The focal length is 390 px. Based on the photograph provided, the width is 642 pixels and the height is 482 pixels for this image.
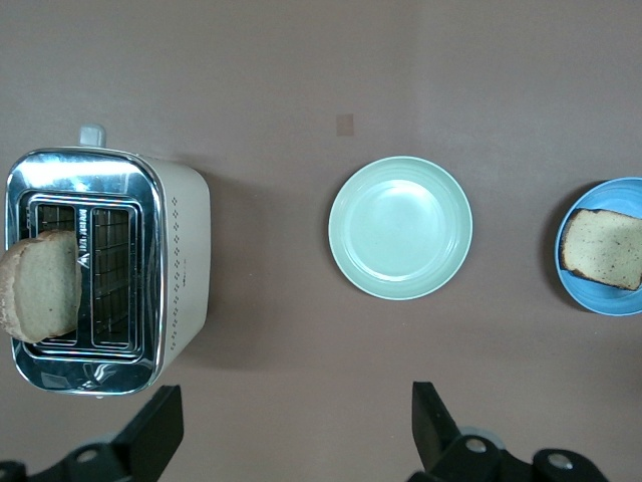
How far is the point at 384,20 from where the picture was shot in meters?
0.52

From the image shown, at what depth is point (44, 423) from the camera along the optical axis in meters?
0.59

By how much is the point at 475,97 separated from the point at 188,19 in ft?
1.33

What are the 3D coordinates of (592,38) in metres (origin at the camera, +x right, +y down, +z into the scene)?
(0.368, -0.283, 0.529)

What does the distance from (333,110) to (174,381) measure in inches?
18.09

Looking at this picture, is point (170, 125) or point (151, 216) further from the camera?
point (170, 125)

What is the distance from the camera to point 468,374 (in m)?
0.59

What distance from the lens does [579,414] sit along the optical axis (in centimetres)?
60.0

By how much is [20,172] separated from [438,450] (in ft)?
1.40

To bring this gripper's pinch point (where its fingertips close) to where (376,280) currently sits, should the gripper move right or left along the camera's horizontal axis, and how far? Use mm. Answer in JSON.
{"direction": "right", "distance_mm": 85}

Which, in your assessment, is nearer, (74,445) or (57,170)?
(57,170)

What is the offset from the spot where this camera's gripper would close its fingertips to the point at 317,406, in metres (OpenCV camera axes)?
(0.000, 0.183, 0.427)

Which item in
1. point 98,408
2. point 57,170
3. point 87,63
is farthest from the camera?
point 98,408

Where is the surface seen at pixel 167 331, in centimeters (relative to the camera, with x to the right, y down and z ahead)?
(-16.2, 8.9, 39.8)

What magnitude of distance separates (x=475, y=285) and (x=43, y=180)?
544 millimetres

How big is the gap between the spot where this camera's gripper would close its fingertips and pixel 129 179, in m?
0.29

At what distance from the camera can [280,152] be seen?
542 mm

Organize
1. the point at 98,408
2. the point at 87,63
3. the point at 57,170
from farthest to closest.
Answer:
the point at 98,408, the point at 87,63, the point at 57,170

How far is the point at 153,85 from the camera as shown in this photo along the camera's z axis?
1.730ft

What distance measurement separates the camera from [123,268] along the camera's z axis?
0.43 m

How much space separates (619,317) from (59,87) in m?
0.87

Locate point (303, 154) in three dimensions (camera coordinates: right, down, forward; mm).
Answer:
(-29, -127, 543)

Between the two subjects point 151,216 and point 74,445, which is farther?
point 74,445

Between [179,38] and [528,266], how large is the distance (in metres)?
0.59

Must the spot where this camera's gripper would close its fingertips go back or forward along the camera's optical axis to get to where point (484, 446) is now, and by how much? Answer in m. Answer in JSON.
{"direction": "back", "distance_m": 0.062}

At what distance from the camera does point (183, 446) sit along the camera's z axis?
0.60 meters

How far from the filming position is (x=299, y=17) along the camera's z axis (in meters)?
0.52
